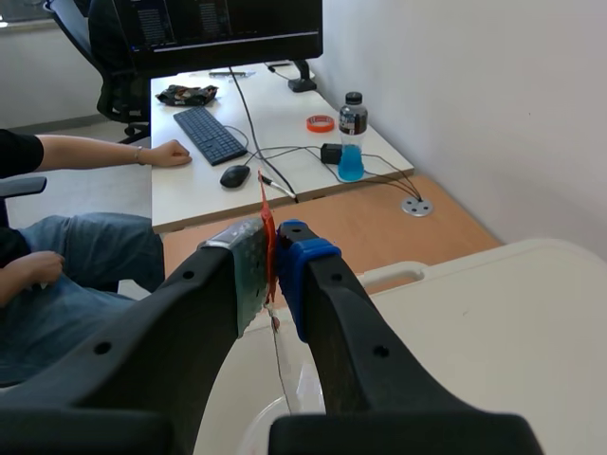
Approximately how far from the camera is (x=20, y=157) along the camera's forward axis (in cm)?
85.1

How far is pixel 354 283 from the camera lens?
0.295 ft

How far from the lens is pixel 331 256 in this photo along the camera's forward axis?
10.3cm

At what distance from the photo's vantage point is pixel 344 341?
2.70 inches

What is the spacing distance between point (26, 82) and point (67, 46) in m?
0.392

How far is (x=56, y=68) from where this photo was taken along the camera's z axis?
2.543 meters

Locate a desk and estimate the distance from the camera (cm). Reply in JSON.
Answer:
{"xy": [190, 190], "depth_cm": 96.5}

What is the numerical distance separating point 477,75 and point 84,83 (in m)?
2.835

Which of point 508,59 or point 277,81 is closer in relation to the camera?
point 508,59

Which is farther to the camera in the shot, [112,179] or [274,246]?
[112,179]

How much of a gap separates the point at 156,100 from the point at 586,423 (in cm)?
153.5

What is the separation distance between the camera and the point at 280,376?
0.344 meters

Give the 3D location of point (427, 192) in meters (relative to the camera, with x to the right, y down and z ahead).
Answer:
(0.296, -0.082, 0.933)

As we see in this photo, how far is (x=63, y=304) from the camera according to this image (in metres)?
0.851

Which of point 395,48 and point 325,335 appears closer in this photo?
point 325,335

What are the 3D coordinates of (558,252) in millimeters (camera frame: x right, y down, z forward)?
(314, 35, 464)

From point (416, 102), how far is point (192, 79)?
1.034m

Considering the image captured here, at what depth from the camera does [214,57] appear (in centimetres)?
116.0
